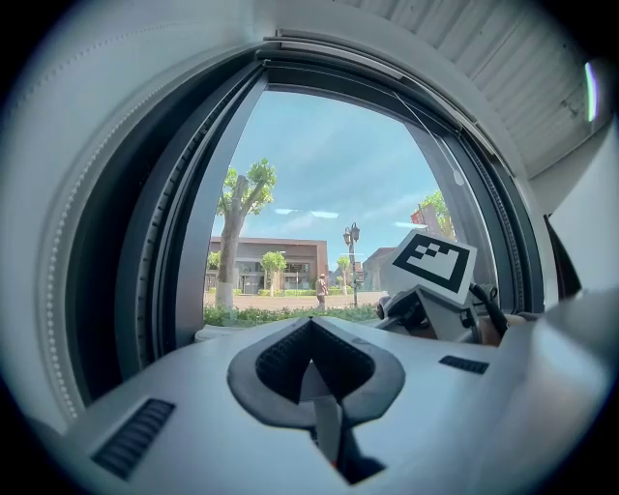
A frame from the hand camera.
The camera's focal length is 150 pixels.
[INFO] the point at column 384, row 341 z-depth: 6.2 cm
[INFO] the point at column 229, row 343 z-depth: 6.1 cm
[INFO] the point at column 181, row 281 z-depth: 10.5 cm
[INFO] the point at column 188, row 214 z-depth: 11.5 cm
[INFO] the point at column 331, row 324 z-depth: 8.6 cm
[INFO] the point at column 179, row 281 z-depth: 10.2 cm
